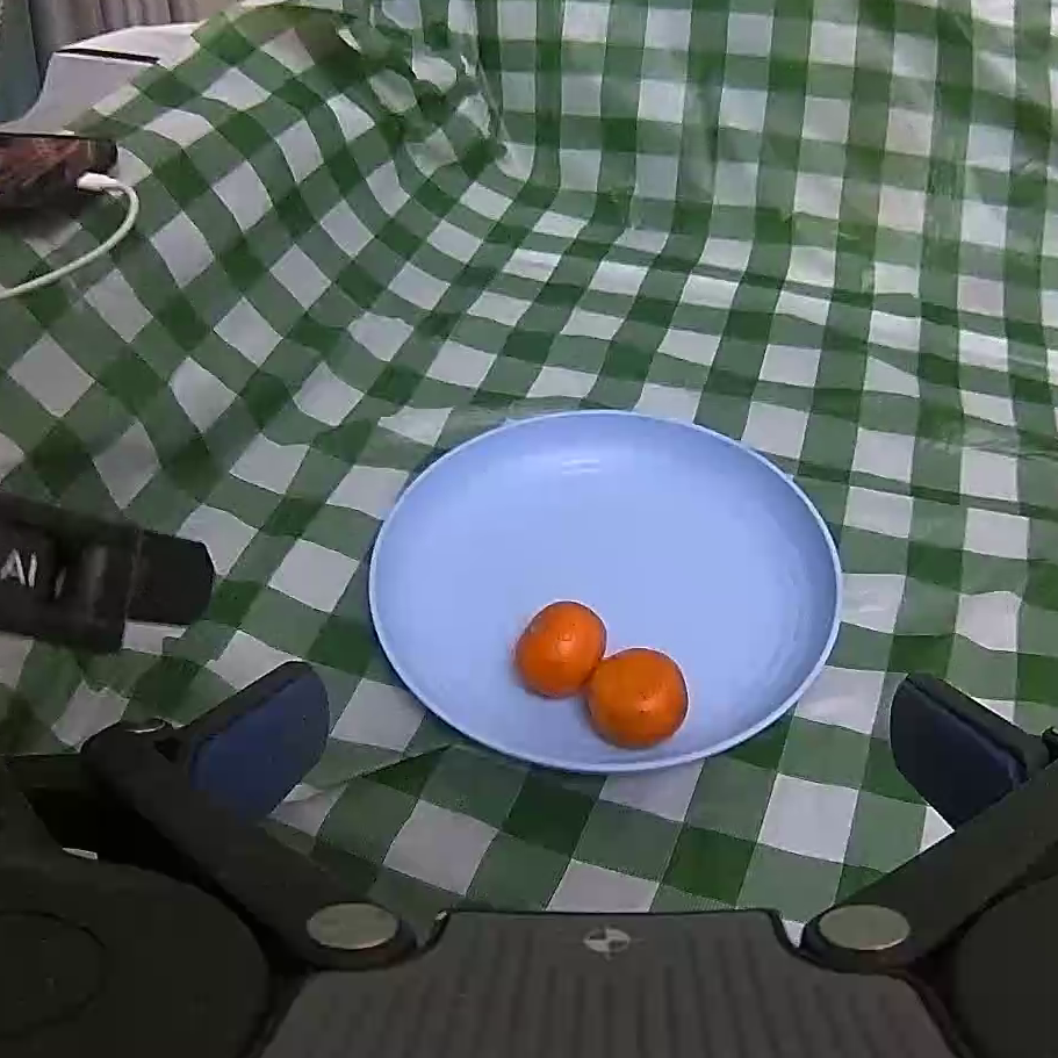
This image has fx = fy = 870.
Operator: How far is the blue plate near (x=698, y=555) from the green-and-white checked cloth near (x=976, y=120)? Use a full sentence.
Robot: Between the blue plate near (x=698, y=555) and the green-and-white checked cloth near (x=976, y=120), the distance is 403mm.
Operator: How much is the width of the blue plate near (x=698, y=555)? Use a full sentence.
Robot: In reality, the blue plate near (x=698, y=555) is 199mm wide.
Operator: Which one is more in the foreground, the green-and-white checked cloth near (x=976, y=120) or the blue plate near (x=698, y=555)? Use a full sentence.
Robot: Of the green-and-white checked cloth near (x=976, y=120) and the blue plate near (x=698, y=555), the camera is closer to the blue plate.
